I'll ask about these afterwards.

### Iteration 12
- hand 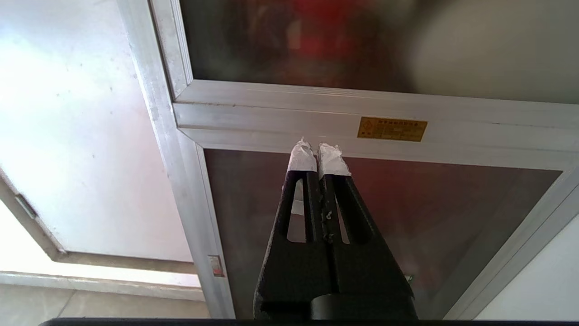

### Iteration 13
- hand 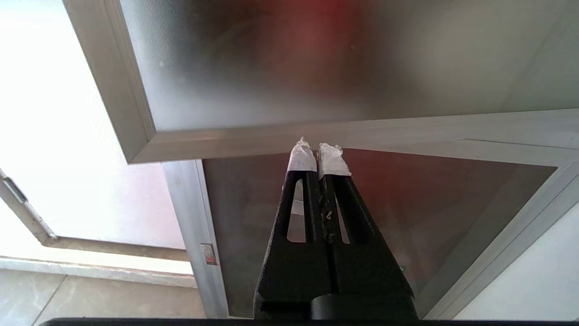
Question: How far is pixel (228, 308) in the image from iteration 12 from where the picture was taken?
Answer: about 785 mm

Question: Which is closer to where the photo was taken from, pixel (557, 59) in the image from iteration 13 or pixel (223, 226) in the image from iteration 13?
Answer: pixel (557, 59) in the image from iteration 13

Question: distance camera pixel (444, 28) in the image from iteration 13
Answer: about 316 mm

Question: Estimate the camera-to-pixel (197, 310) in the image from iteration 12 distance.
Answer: about 1035 mm

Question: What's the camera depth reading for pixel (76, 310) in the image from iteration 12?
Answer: about 1058 mm

